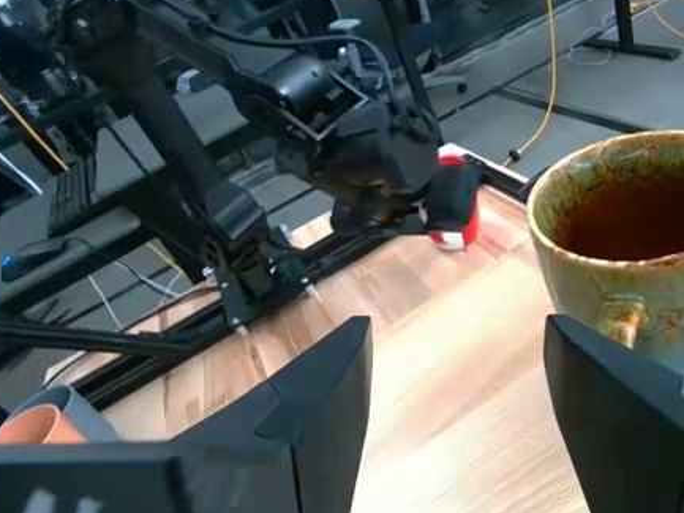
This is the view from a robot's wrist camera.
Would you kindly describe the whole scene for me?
A black robot arm is mounted at the edge of a light wooden table, reaching near a red and white object. A mottled green and brown mug holding a dark liquid is on the right, and orange and grey cups are at the lower left. Behind the table are a desk with a keyboard and mouse, a grey floor and some cables.

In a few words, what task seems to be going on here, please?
Robot arms handling tabletop objects

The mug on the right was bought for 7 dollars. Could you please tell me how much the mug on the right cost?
The mug on the right cost 7 dollars.

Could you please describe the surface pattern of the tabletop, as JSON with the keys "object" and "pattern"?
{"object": "tabletop", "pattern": "wood grain"}

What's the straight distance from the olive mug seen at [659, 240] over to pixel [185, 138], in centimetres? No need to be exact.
Just about 52 centimetres.

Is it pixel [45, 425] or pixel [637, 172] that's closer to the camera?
Pixel [637, 172] is in front.

